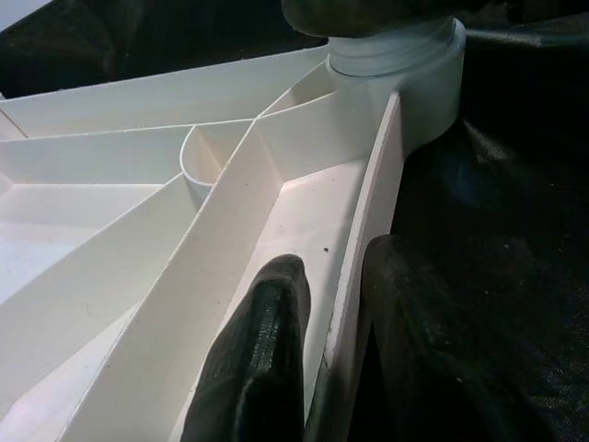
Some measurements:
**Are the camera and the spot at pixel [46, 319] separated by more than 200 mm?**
no

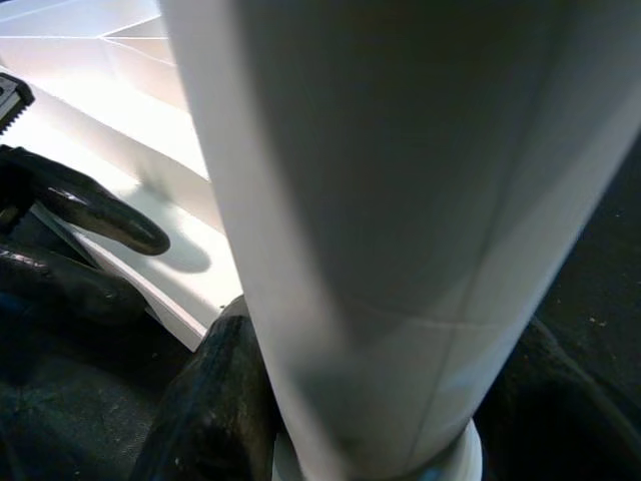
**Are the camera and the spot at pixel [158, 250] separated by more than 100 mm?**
yes

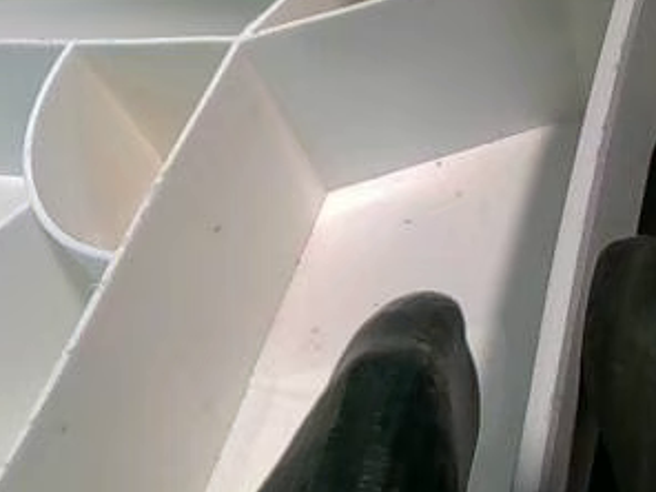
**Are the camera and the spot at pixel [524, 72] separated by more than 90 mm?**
yes

